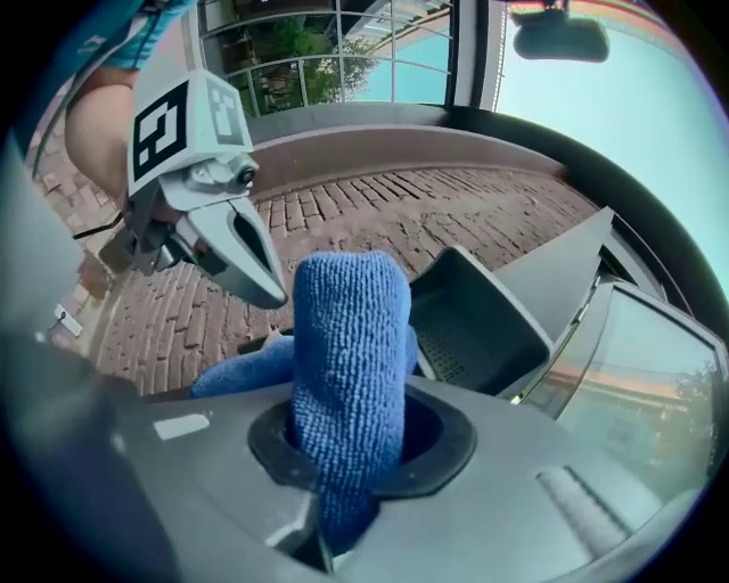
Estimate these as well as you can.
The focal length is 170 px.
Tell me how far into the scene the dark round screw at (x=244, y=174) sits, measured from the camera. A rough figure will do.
around 0.11 meters
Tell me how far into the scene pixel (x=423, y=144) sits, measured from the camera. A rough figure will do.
around 0.79 meters
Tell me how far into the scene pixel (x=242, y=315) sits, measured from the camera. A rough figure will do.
around 0.34 meters
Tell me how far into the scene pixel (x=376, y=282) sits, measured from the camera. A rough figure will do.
around 0.06 meters
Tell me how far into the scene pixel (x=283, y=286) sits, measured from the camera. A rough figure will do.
around 0.15 meters
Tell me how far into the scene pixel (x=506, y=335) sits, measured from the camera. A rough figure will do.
around 0.12 meters
